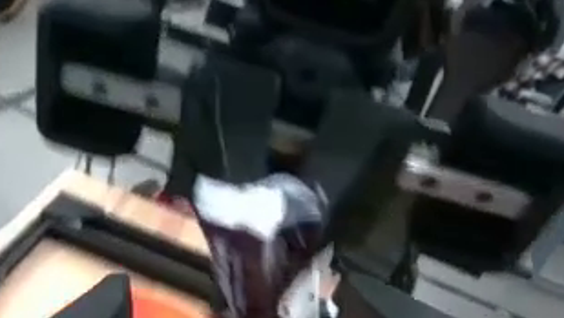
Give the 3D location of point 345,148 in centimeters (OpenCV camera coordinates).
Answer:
(1.9, -0.3, 18.7)

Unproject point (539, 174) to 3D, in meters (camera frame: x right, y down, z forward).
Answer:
(0.084, 0.006, 0.213)

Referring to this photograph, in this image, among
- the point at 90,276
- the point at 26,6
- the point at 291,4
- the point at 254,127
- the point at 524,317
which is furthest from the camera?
the point at 26,6

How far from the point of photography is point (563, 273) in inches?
151.46

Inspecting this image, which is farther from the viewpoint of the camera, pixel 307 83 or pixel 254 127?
pixel 307 83

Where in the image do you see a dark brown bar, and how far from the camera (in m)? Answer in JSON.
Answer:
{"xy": [260, 243], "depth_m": 0.144}

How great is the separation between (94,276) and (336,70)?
1.618 feet

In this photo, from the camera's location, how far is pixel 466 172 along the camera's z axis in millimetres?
218

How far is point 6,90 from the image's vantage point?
123.02 inches

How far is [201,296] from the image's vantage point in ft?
2.21

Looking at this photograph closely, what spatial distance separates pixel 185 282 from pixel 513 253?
500 mm

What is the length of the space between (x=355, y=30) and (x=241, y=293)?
0.351ft

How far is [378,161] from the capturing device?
7.57 inches

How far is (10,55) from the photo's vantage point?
3642 mm

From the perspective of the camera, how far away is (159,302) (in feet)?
1.48

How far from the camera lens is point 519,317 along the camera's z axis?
3.05m

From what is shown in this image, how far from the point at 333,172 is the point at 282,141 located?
0.103 feet

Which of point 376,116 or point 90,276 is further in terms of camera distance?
point 90,276
